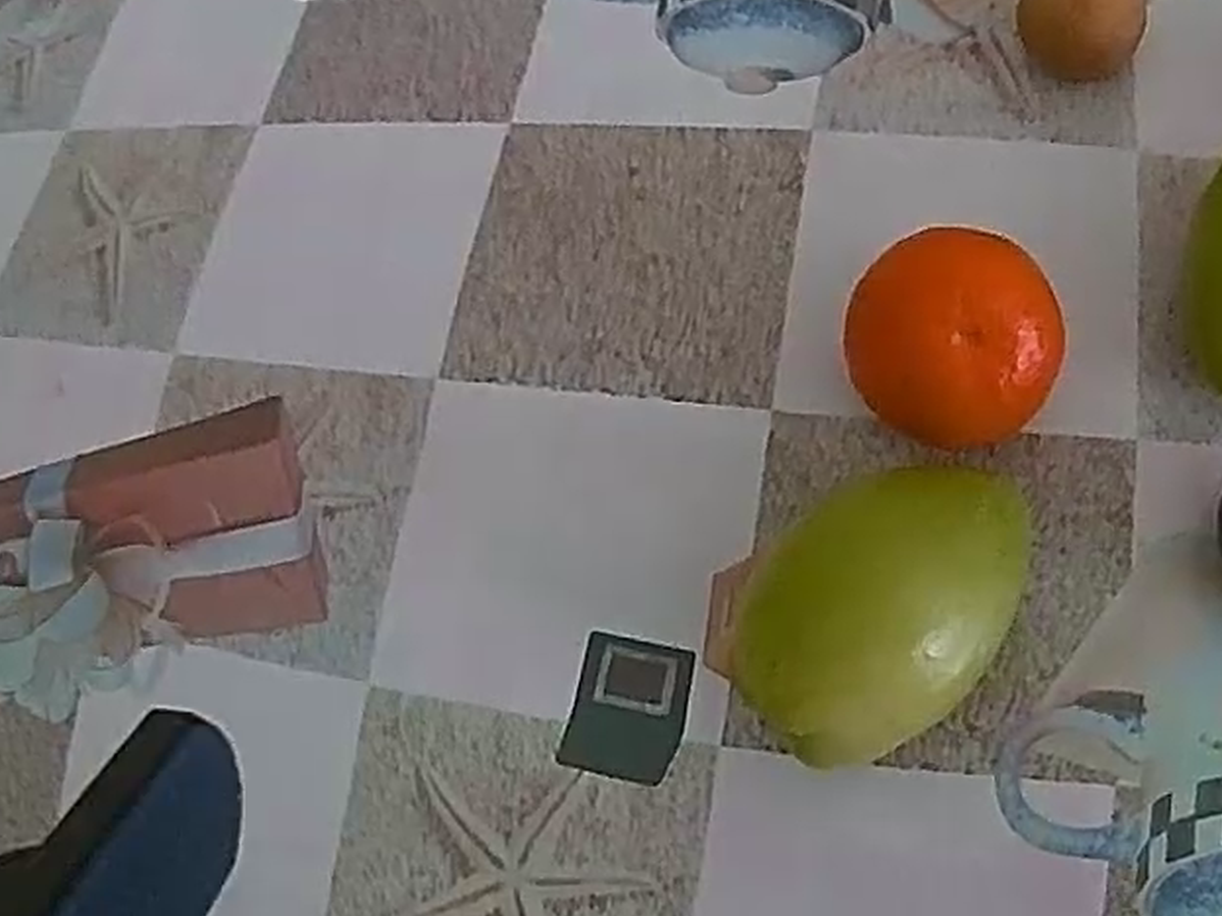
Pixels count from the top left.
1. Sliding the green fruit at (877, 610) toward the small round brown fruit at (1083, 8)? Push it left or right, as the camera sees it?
Right
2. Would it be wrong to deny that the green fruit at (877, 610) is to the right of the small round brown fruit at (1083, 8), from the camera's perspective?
No
